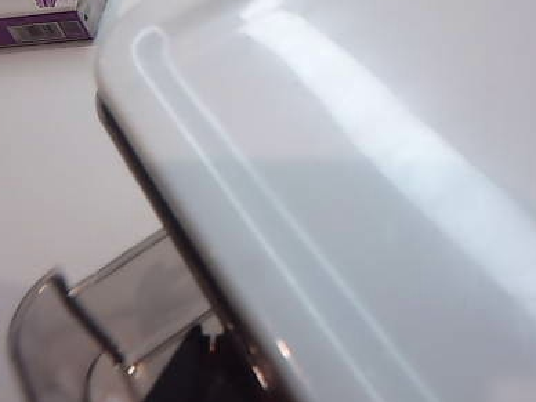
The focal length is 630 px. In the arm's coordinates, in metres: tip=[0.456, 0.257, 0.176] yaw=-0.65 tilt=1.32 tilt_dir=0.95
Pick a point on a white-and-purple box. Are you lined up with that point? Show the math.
White-and-purple box: at (51, 0)
Where the gripper would land if lowered straight down: (214, 352)
Error right in the picture ≈ -0.138 m
Error up in the picture ≈ 0.254 m
Picture right, in the arm's axes = (cos(yaw), sin(yaw)) = (cos(-0.65), sin(-0.65)) = (0.796, -0.605)
Picture up, in the arm's axes = (-sin(yaw), cos(yaw)) = (0.605, 0.796)
Move = error right × picture right + error up × picture up = -0.138 × (0.796, -0.605) + 0.254 × (0.605, 0.796) = (0.044, 0.286) m
Target = tip + move = (0.456, 0.257) + (0.044, 0.286) = (0.500, 0.543) m
Length of the move = √(0.044² + 0.286²) = 0.289 m
Lined up (within 0.02 m)? 0.289 ≥ 0.02, so no
